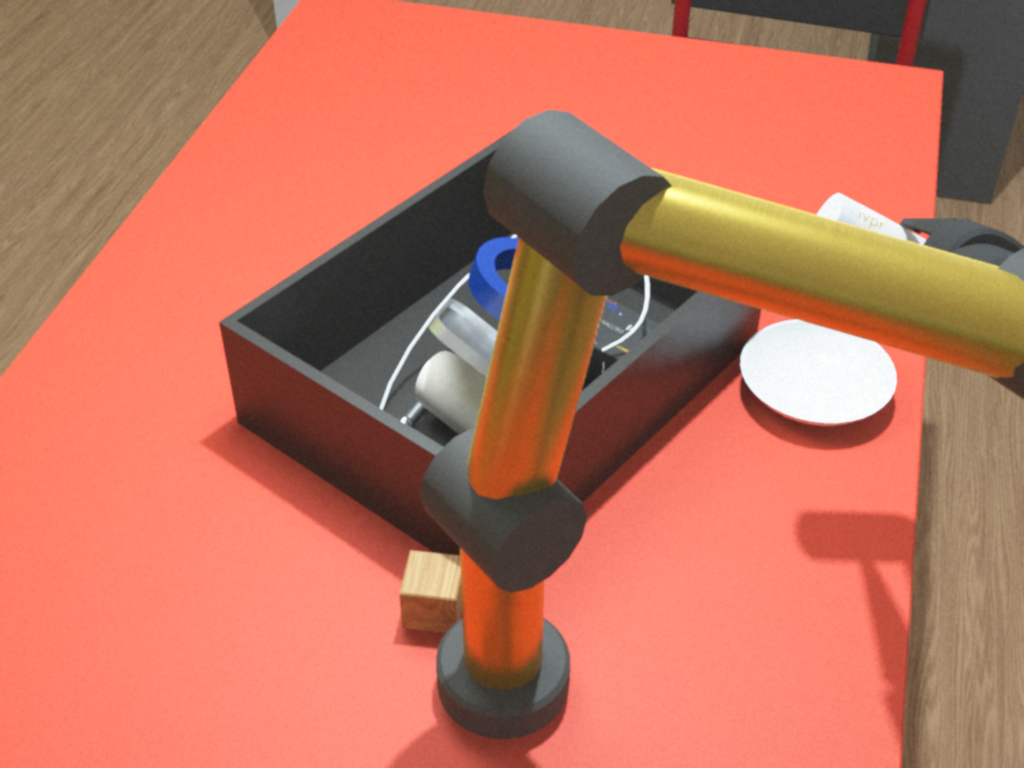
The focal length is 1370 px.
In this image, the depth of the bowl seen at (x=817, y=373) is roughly 1.3 m.
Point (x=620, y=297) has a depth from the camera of 1.4 m.
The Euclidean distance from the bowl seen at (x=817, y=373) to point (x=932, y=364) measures 1.3 m.
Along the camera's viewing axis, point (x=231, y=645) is 1.1 m out.
